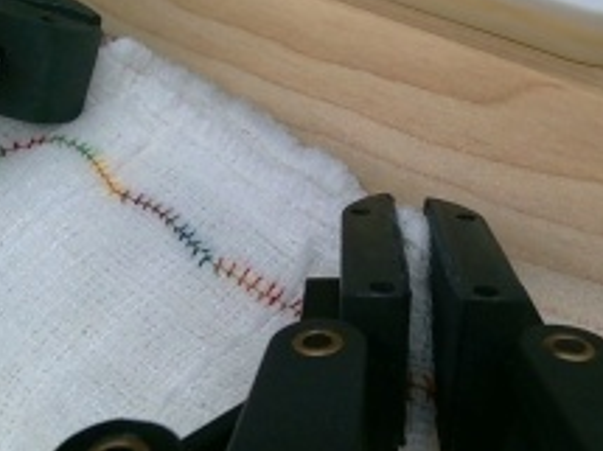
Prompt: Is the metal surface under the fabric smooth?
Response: The surface under the fabric isn't metal; it looks like pale wood with a visible grain.

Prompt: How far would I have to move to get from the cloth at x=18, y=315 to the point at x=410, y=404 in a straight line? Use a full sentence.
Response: The 3D distance between the cloth at x=18, y=315 and the point at x=410, y=404 comes to 6.4 cm.

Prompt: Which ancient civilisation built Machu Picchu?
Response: Machu Picchu was built by the Inca.

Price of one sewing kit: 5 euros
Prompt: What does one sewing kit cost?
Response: One sewing kit costs 5 euros.

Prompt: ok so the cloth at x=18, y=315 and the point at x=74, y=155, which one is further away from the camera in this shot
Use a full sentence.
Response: Of the cloth at x=18, y=315 and the point at x=74, y=155, the camera is farther from the point at x=74, y=155.

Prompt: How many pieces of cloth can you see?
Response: I can see one piece of cloth.

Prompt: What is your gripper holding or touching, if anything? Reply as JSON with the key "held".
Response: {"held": "white cloth"}

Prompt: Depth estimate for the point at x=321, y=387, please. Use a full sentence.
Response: The photo places the point at x=321, y=387 at a depth of 6.2 cm.

